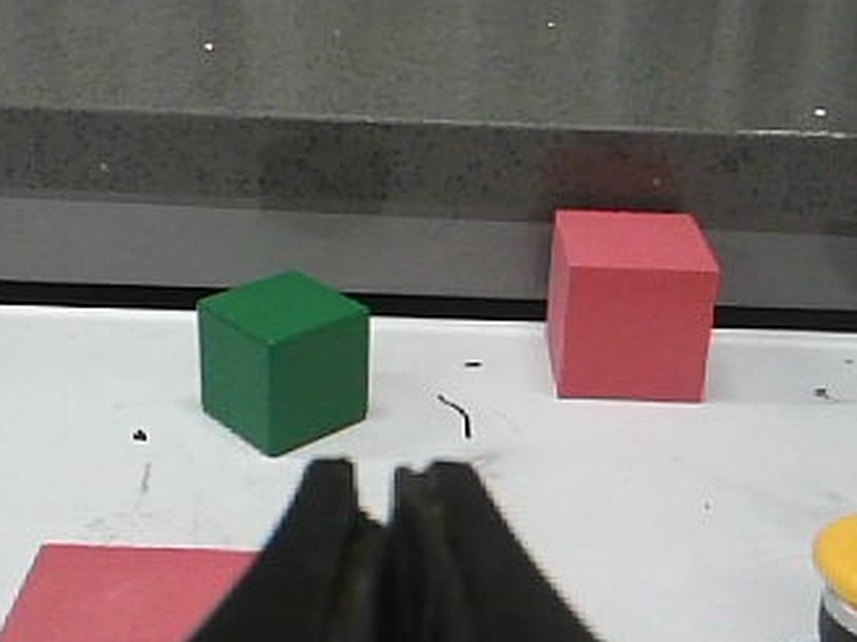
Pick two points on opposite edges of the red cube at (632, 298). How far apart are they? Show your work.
True size: about 8.1 cm
Opposite edges: (629, 400), (636, 212)
Apparent size = sqrt((636 - 629)^2 + (400 - 212)^2) = 188 px
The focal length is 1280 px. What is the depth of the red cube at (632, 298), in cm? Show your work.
Depth = focal length * true size / apparent size = 1280 * 8.1 / 188 = 55.1 cm
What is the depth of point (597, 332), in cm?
51.5
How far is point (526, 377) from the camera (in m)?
0.55
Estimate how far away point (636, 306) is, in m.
0.51
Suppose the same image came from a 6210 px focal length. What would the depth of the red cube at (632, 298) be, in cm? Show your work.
Depth = focal length * true size / apparent size = 6210 * 8.1 / 188 = 267.6 cm
